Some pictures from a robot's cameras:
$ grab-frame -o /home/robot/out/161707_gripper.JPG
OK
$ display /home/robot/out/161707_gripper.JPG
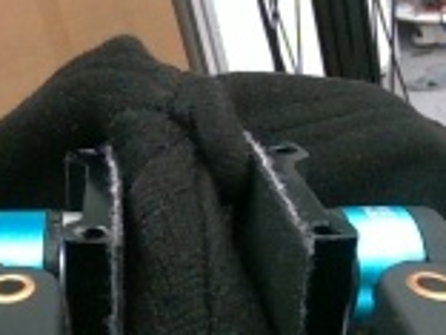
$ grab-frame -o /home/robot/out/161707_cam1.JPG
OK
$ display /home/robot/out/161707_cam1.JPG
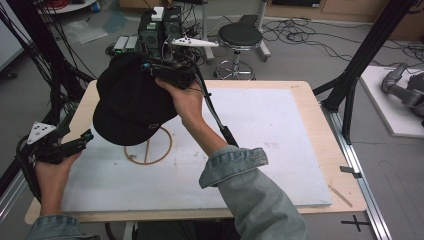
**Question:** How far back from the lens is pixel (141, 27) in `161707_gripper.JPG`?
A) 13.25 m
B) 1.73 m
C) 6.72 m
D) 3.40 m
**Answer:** B

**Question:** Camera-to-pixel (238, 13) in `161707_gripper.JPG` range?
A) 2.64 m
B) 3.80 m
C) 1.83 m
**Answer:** C

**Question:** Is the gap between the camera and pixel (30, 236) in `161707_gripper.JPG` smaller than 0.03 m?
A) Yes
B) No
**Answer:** B

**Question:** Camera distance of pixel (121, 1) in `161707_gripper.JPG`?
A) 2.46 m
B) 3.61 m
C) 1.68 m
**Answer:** C

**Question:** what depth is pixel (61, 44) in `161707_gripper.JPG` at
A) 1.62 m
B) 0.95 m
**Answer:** A

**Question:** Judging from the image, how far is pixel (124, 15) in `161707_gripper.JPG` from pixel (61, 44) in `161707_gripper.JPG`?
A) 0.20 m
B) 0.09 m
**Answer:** A

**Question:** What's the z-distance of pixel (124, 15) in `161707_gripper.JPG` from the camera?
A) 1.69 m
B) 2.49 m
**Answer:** A

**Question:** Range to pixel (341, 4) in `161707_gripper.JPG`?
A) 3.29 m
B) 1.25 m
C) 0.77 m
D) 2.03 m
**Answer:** B

